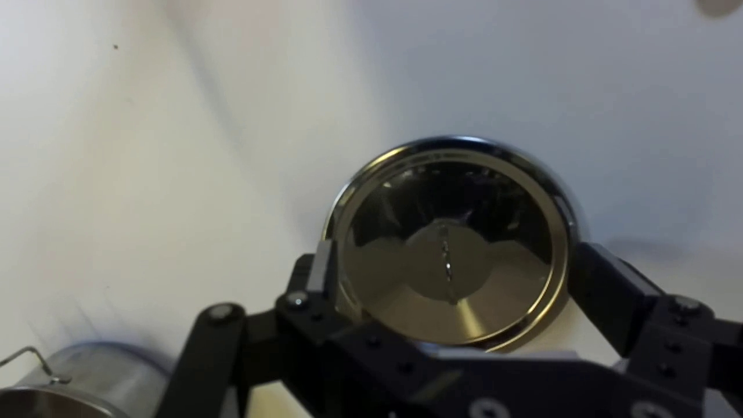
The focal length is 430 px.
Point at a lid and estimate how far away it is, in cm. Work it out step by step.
Location: (450, 224)
Edges: (328, 216), (567, 262)
Apparent size = √((567 - 328)² + (262 - 216)²) = 243 px
Actual size ≈ 9.4 cm
Distance = focal length · actual size / apparent size = 430 · 9.4 / 243 = 16.6 cm
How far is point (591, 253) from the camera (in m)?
0.150
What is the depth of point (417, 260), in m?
0.173
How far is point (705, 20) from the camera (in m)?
0.135
